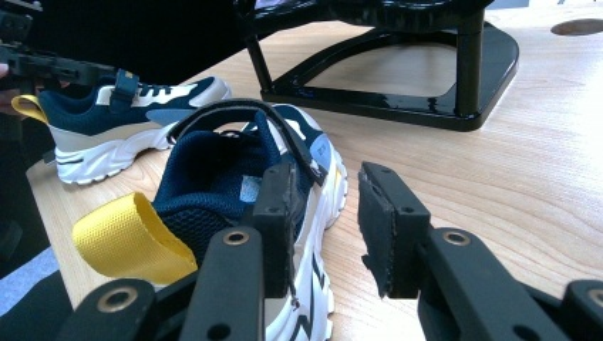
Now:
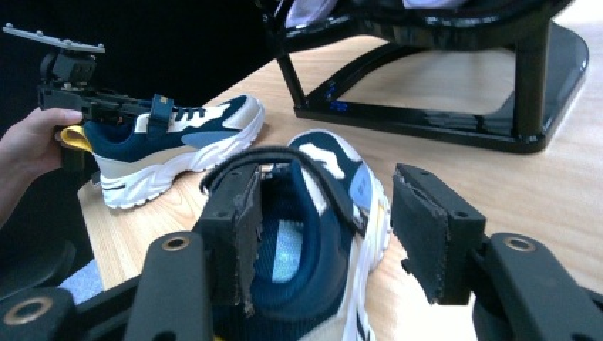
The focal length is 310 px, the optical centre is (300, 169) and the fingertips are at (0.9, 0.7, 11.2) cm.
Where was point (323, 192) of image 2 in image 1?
[285, 139]
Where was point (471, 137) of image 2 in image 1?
[420, 115]
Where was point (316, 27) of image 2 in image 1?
[284, 10]
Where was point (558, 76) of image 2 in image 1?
[493, 68]
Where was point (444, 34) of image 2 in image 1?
[400, 16]
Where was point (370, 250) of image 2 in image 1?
[327, 206]
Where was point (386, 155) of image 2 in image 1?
[345, 133]
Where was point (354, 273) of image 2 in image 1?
[312, 220]
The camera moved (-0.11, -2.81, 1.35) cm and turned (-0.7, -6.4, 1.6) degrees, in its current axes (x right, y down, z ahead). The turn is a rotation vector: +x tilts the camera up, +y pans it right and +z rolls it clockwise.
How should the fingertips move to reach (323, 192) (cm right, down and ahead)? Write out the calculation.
Match in image 1: (285, 139)
Lens distortion: small
Corrected for the turn = (285, 139) rotated by (0.7, 6.4, -1.6) degrees = (319, 135)
Disparity in y = 135 - 192 = -57 px
Pixels from centre = 135 - 169 = -34 px
Depth = (focal length × move down - pixels from centre × move ahead) / disparity = (310 × (-2.81) - (-34) × 1.35) / (-57) = (-871.1 - (-45.9)) / (-57) = -825.2 / (-57) = 14.5 cm
Right of the camera = (x - centre x) × depth / focal length = (323 - 300) × 14.5 / 310 = 1.1 cm
Down from the camera = (y - centre y) × depth / focal length = (192 - 169) × 14.5 / 310 = 1.1 cm
From the fingertips = (right, down, depth) - fingertips = (1.1, 1.1, 14.5) - (0.9, 0.7, 11.2) = (0.2, 0.4, 3.3) cm
Between the fingers? no
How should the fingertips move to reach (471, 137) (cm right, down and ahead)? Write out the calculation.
Match in image 1: (420, 115)
Lens distortion: small
Corrected for the turn = (420, 115) rotated by (0.7, 6.4, -1.6) degrees = (460, 104)
Disparity in y = 104 - 137 = -33 px
Pixels from centre = 104 - 169 = -65 px
Depth = (focal length × move down - pixels from centre × move ahead) / disparity = (310 × (-2.81) - (-65) × 1.35) / (-33) = (-871.1 - (-87.75)) / (-33) = -783.35 / (-33) = 23.7 cm
Right of the camera = (x - centre x) × depth / focal length = (471 - 300) × 23.7 / 310 = 13.1 cm
Down from the camera = (y - centre y) × depth / focal length = (137 - 169) × 23.7 / 310 = -2.4 cm
From the fingertips = (right, down, depth) - fingertips = (13.1, -2.4, 23.7) - (0.9, 0.7, 11.2) = (12.2, -3.1, 12.5) cm
Between the fingers? no
